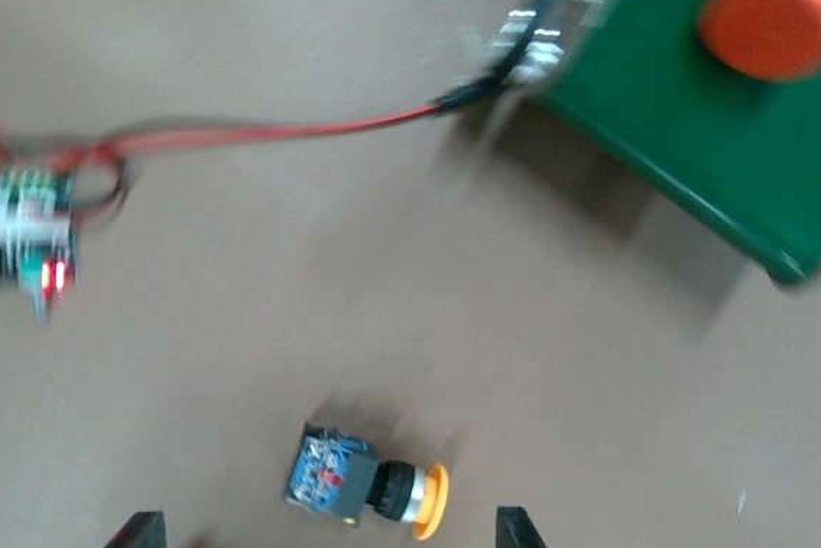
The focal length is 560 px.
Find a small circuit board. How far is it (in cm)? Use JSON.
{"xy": [33, 234], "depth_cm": 25.8}
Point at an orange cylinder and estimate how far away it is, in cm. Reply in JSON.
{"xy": [765, 10], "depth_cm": 21.4}
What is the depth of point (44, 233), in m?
0.259
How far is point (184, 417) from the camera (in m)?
0.285
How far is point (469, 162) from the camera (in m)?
0.294
